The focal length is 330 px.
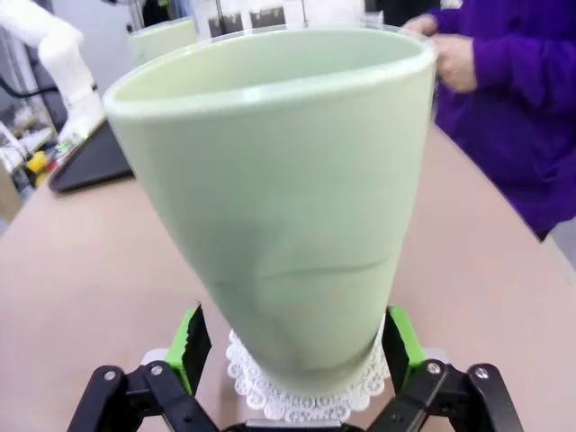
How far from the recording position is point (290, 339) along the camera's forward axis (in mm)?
103

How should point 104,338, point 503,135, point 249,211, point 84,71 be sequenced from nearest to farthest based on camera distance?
point 249,211 → point 104,338 → point 503,135 → point 84,71

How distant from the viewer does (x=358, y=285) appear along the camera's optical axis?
0.289 feet

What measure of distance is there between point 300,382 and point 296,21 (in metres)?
4.332

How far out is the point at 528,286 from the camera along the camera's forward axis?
0.181 metres

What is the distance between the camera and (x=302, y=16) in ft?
11.651

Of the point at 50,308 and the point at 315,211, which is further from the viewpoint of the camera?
the point at 50,308

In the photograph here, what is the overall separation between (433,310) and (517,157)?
0.355 meters

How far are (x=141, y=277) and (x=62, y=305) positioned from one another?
81 mm

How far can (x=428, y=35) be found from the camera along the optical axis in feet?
1.490

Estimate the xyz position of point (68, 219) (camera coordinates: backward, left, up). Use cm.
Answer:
(-32.2, 26.4, 0.7)

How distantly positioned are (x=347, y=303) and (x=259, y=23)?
14.003ft

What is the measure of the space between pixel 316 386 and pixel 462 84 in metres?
0.428

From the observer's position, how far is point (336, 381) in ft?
0.449

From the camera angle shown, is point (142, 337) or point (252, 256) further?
point (142, 337)

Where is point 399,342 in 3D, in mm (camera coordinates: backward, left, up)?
(-111, -39, -43)

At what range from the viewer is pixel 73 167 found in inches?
16.59

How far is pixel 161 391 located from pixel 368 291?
0.224ft

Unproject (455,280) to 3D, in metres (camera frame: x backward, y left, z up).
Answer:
(-0.197, -0.108, -0.037)

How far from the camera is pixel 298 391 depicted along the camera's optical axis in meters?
0.144

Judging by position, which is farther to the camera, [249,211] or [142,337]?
[142,337]

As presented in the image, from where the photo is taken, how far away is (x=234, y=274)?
80mm

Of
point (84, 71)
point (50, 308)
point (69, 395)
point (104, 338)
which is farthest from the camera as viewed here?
point (84, 71)
